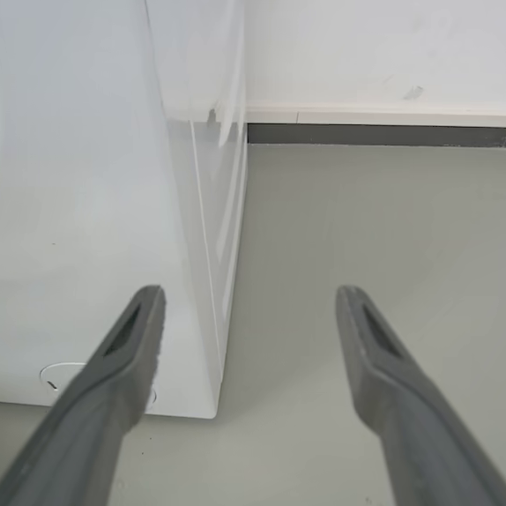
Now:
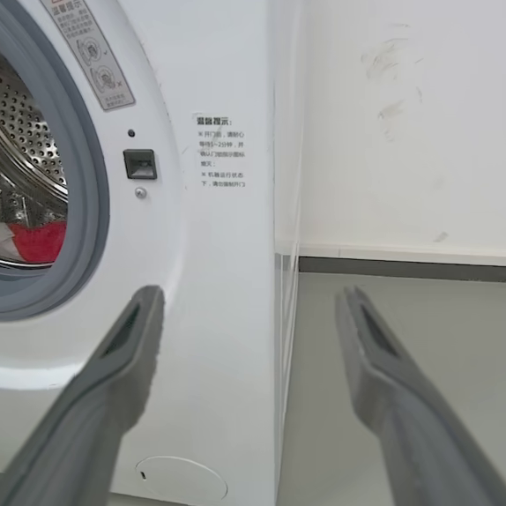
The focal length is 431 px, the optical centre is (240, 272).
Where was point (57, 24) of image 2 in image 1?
out of view
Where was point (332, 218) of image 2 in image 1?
[288, 70]
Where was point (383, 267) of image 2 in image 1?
[347, 133]
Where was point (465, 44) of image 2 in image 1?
out of view
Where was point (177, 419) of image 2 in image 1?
[70, 319]
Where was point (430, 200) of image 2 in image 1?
[406, 43]
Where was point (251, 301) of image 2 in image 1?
[126, 133]
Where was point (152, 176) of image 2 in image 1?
out of view
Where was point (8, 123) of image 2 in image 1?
out of view
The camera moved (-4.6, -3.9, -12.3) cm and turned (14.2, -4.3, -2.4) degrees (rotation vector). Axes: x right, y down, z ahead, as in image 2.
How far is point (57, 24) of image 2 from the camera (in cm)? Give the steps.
Match in image 1: out of view, so can't triangulate
Depth: about 27.3 cm
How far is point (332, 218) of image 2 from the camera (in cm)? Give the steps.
Match in image 1: (288, 70)
Lens distortion: small
Without the rotation = (288, 70) rotated by (-14.2, 4.3, 2.4) degrees = (322, 190)
Parallax in y = 190 - 218 = -28 px
Pixels from centre = 190 - 272 = -82 px
Depth = (focal length * move down - pixels from centre * move ahead) / parallax = (431 * (-3.9) - (-82) * (-12.3)) / (-28) = (-1680.9 - 1008.6) / (-28) = -2689.5 / (-28) = 96.1 cm
